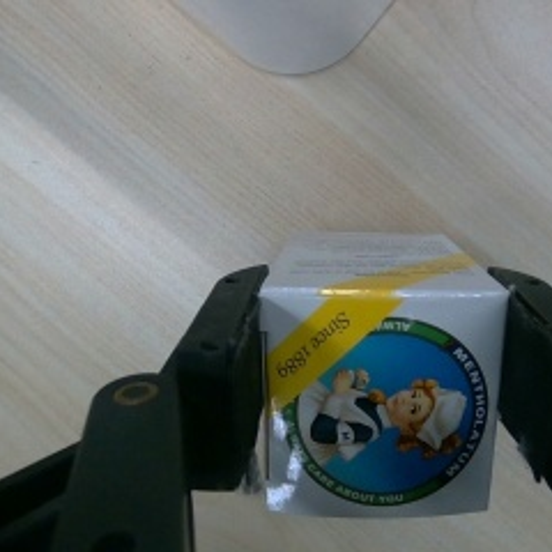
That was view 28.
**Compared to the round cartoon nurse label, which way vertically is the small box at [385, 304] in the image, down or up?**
Up.

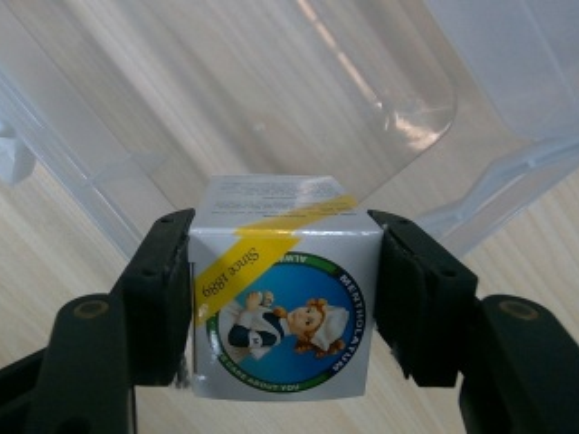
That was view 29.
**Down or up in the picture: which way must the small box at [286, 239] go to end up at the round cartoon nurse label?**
Down.

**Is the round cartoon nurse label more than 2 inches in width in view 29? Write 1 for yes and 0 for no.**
0

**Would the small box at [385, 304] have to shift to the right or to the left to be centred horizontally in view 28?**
Left.

